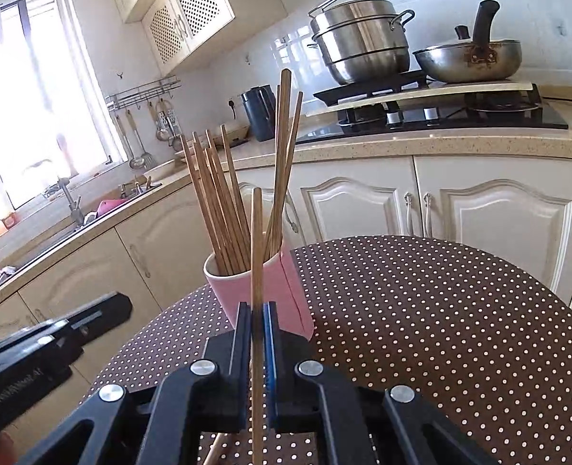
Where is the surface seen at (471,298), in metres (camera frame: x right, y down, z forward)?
(0.197, 0.067, 0.261)

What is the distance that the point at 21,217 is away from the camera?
1.042 metres

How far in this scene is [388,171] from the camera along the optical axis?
2.043 feet

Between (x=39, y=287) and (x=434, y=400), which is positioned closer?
(x=434, y=400)

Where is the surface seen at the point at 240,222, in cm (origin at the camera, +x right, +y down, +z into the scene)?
(-4.7, -1.0, 30.1)

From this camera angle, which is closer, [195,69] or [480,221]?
[480,221]

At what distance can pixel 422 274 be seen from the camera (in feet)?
1.061

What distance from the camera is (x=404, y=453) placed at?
1.89 inches

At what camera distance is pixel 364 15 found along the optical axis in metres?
0.632

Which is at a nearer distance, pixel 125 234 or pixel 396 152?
pixel 396 152

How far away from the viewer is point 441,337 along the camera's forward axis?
0.236m

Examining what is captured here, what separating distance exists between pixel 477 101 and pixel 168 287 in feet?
3.951

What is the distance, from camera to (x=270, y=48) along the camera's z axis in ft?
4.240

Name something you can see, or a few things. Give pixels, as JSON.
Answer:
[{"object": "chopstick", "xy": [257, 253]}, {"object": "sink", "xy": [72, 228]}]

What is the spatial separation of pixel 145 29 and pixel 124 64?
278 millimetres

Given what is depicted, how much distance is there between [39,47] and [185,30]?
0.917 metres

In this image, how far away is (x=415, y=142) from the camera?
1.751 ft

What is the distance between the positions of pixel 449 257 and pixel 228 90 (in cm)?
168.1
